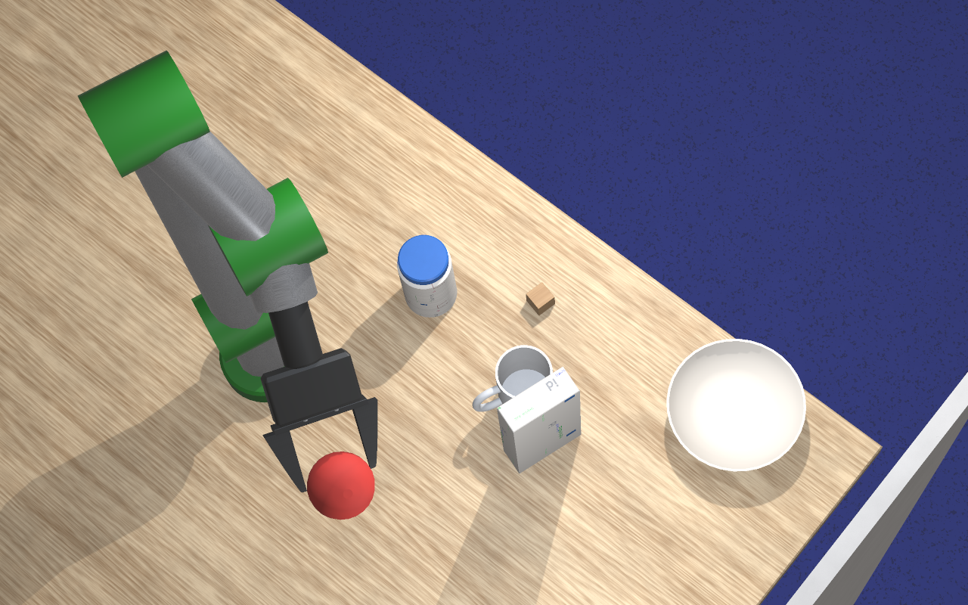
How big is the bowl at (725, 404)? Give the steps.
Physical size ≈ 17.0 cm
Edges: (667, 404), (805, 404)
Size in the image = 805 - 667 = 138 px
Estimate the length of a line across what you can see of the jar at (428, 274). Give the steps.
Physical size ≈ 6.6 cm
Edges: (400, 282), (452, 269)
Size in the image = √((452 - 400)² + (282 - 269)²) = 54 px
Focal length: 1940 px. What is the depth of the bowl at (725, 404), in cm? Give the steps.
Depth = focal length × physical size / size in the image = 1940 × 17.0 / 138 = 239.0 cm
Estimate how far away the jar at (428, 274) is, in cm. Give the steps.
Depth = focal length × physical size / size in the image = 1940 × 6.6 / 54 = 237.1 cm
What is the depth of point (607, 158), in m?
3.416
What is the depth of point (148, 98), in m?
1.795
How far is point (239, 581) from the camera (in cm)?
238.6
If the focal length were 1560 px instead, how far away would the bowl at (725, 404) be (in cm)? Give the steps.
Depth = focal length × physical size / size in the image = 1560 × 17.0 / 138 = 192.2 cm
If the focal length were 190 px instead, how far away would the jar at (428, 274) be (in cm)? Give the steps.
Depth = focal length × physical size / size in the image = 190 × 6.6 / 54 = 23.2 cm
